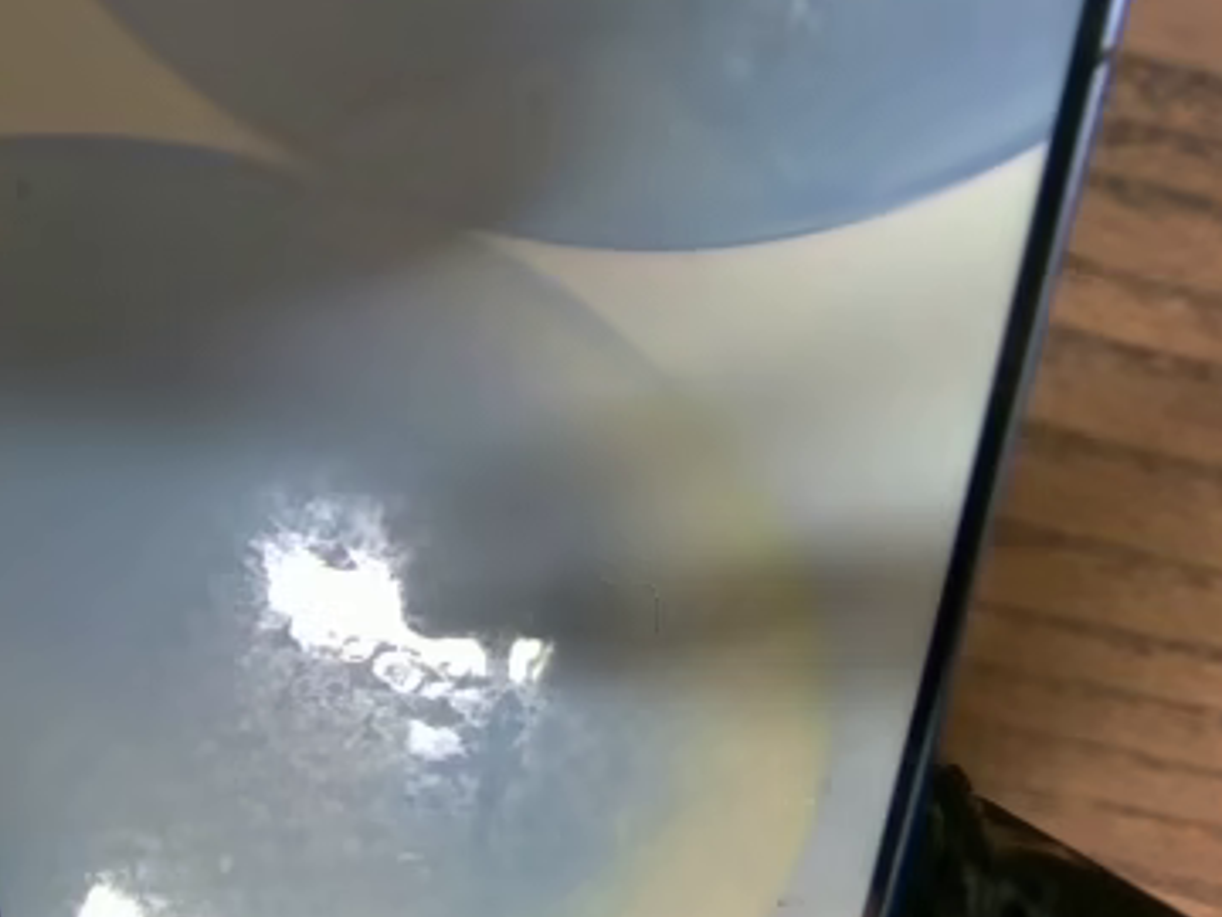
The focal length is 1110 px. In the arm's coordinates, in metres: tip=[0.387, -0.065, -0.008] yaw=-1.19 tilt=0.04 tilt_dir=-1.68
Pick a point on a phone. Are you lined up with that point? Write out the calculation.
Phone: at (419, 212)
Going straight down, the gripper lands at: (443, 844)
Error right in the image ≈ -0.003 m
Error up in the image ≈ 0.058 m
Image right, in the arm's axes = (cos(yaw), sin(yaw)) = (cos(-1.19), sin(-1.19)) = (0.372, -0.928)
Image up, in the arm's axes = (-sin(yaw), cos(yaw)) = (0.928, 0.372)
Move = error right × image right + error up × image up = -0.003 × (0.372, -0.928) + 0.058 × (0.928, 0.372) = (0.053, 0.024) m
Target = tip + move = (0.387, -0.065) + (0.053, 0.024) = (0.440, -0.041) m
Distance to move = √(0.053² + 0.024²) = 0.058 m
Lined up (within 0.02 m)? 0.058 ≥ 0.02, so no
